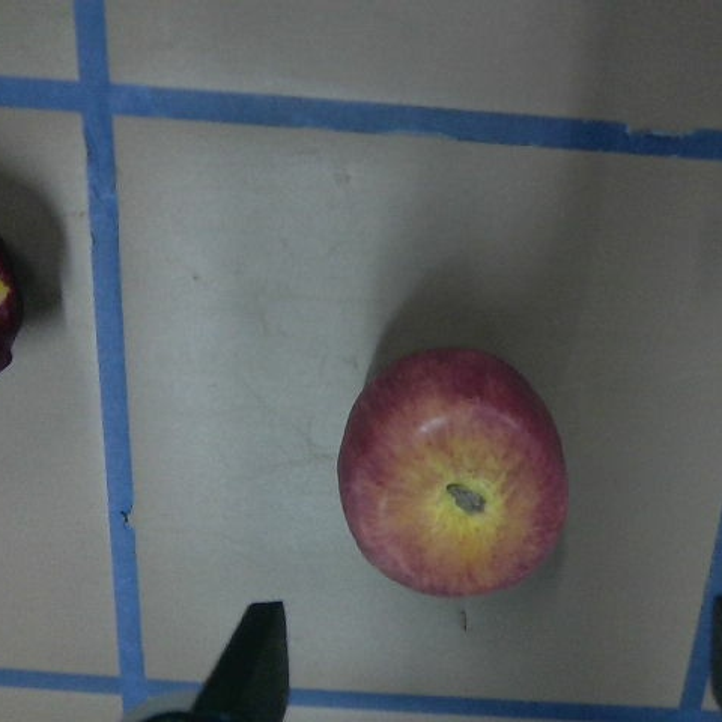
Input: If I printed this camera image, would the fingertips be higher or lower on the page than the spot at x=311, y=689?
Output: higher
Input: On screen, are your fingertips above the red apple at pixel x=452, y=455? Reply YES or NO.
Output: NO
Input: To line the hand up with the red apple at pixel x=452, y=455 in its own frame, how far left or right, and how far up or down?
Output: 9 millimeters to the left / 27 millimeters up
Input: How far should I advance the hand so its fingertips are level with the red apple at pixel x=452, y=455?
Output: 43 millimeters
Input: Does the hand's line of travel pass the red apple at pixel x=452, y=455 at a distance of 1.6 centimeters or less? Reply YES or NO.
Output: NO
